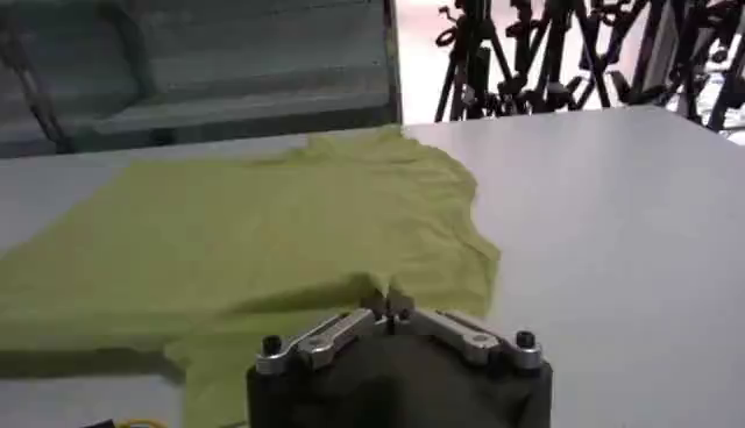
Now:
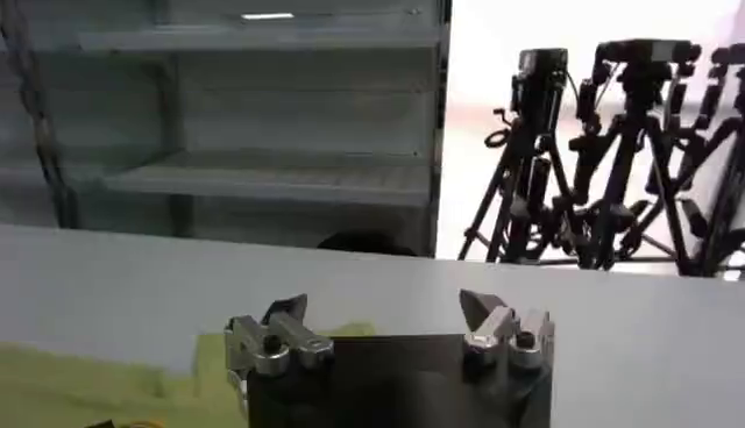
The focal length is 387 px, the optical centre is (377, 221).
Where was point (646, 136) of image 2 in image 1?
[573, 16]
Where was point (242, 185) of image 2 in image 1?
[224, 110]
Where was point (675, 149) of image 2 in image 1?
[602, 25]
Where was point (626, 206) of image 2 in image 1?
[562, 83]
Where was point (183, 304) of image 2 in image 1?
[216, 175]
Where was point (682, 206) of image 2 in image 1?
[611, 78]
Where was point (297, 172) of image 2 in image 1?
[270, 93]
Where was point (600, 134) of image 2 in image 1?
[532, 18]
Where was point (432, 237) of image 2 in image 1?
hidden
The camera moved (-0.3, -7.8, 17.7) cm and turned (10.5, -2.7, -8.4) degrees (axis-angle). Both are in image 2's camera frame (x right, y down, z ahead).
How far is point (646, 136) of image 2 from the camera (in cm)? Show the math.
Same point in image 1: (573, 16)
Lens distortion: small
Without the rotation = (573, 16) rotated by (-10.5, 2.7, 8.4) degrees = (604, 125)
Parallax in x = 604 - 646 = -42 px
Pixels from centre = 604 - 377 = 227 px
Depth = (focal length * move right - pixels from centre * move ahead) / parallax = (387 * (-0.3) - 227 * 17.7) / (-42) = (-116.1 - 4017.9) / (-42) = -4134 / (-42) = 98.4 cm
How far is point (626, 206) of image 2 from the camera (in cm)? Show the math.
Same point in image 1: (562, 83)
Lens distortion: small
Without the rotation = (562, 83) rotated by (-10.5, 2.7, 8.4) degrees = (590, 185)
Parallax in x = 590 - 626 = -36 px
Pixels from centre = 590 - 377 = 213 px
Depth = (focal length * move right - pixels from centre * move ahead) / parallax = (387 * (-0.3) - 213 * 17.7) / (-36) = (-116.1 - 3770.1) / (-36) = -3886.2 / (-36) = 107.9 cm
